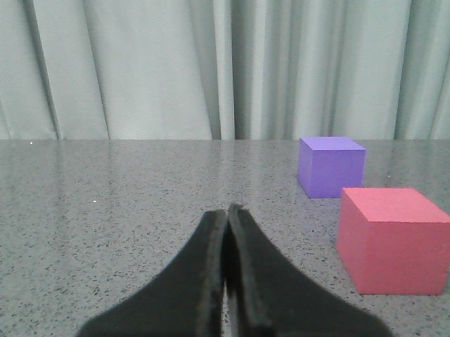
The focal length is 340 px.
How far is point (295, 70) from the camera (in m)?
0.671
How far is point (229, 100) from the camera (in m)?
0.661
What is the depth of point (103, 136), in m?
0.671
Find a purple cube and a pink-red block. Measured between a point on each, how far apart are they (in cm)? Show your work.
Purple cube: at (330, 161), depth ≈ 39.6 cm
Pink-red block: at (394, 233), depth ≈ 23.7 cm
Offset across the image ≈ 4.6 cm
Depth offset = 39.6 − 23.7 = 15.9 cm
Total distance = √(offset across the image² + depth offset²) = √(4.6² + 15.9²) = 16.6 cm
